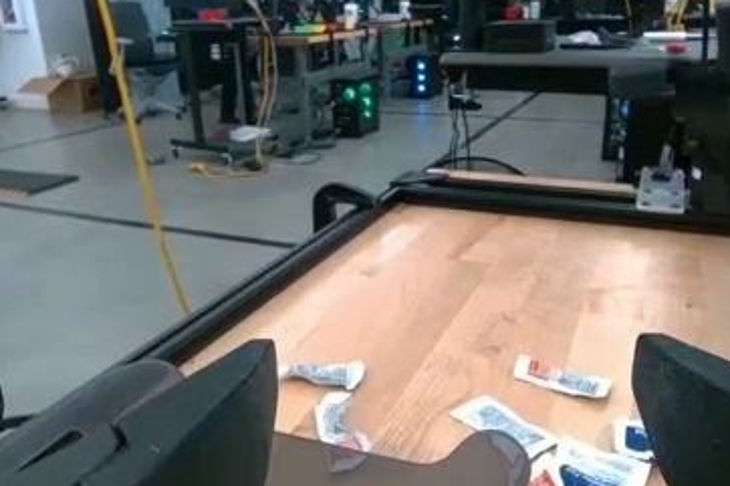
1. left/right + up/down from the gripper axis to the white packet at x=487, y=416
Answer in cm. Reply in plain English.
In the gripper's frame, pointing the fingers straight at the white packet at x=487, y=416 calls for a shift of 4.7 centimetres right and 17.8 centimetres down.
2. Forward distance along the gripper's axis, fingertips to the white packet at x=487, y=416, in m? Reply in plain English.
In the gripper's forward direction, the gap from the tips to the white packet at x=487, y=416 measures 0.241 metres.
